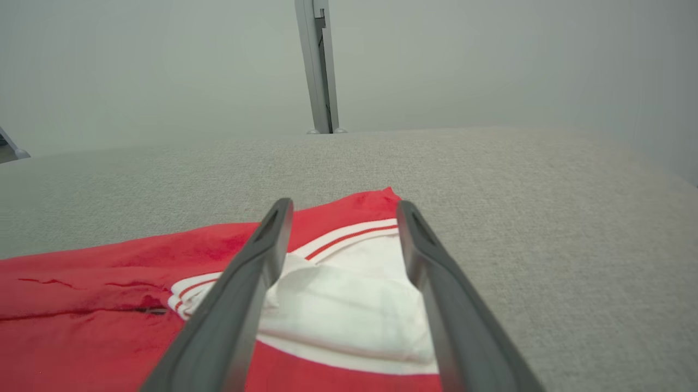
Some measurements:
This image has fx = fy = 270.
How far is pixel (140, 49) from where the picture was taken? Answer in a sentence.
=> The z-distance from the camera to pixel (140, 49) is 587 mm.
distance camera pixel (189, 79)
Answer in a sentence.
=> Measured from the camera, pixel (189, 79) is 622 mm away.
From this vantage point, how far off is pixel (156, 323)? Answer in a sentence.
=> Pixel (156, 323) is at a depth of 155 mm.
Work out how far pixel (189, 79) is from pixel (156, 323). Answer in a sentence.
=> The straight-line distance between pixel (189, 79) and pixel (156, 323) is 639 mm.
